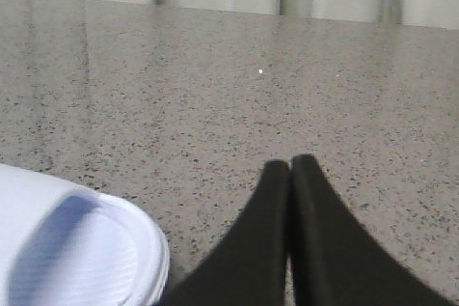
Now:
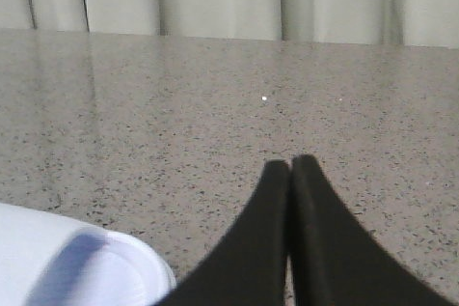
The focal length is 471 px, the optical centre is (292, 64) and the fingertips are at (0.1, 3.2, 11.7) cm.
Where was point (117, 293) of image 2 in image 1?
[108, 255]
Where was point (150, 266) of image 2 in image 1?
[143, 230]
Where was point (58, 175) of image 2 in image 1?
[50, 138]
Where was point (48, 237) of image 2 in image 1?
[39, 198]
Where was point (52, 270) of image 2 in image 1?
[42, 230]
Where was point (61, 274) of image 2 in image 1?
[51, 234]
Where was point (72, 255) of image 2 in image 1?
[63, 216]
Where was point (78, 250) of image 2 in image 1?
[69, 211]
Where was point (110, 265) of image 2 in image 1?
[102, 228]
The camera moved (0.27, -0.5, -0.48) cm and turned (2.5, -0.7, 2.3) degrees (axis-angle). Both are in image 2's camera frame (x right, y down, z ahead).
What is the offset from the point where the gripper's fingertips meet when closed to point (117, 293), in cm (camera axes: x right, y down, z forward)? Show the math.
Same point in image 1: (108, 255)
Lens distortion: small
Corrected for the turn = (108, 255) rotated by (-2.5, 0.7, -2.3) degrees = (119, 286)
Shift in y = 286 − 293 = -7 px, too small to triangulate
Depth by eye ≈ 20.4 cm
Right of the camera = (x − centre x) × depth ÷ focal length = (117 − 292) × 20.4 ÷ 471 = -7.6 cm
Down from the camera = (y − centre y) × depth ÷ focal length = (293 − 64) × 20.4 ÷ 471 = 9.9 cm
Offset = (right, down, depth) − fingertips = (-7.6, 9.9, 20.4) − (0.1, 3.2, 11.7) = (-7.7, 6.7, 8.7) cm
Between the fingers? no
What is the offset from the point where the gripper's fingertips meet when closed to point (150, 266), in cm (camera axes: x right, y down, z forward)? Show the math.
Same point in image 1: (143, 230)
Lens distortion: small
Corrected for the turn = (143, 230) rotated by (-2.5, 0.7, -2.3) degrees = (154, 259)
Shift in y = 259 − 266 = -7 px, too small to triangulate
Depth by eye ≈ 20.6 cm
Right of the camera = (x − centre x) × depth ÷ focal length = (150 − 292) × 20.6 ÷ 471 = -6.2 cm
Down from the camera = (y − centre y) × depth ÷ focal length = (266 − 64) × 20.6 ÷ 471 = 8.8 cm
Offset = (right, down, depth) − fingertips = (-6.2, 8.8, 20.6) − (0.1, 3.2, 11.7) = (-6.3, 5.6, 8.9) cm
Between the fingers? no
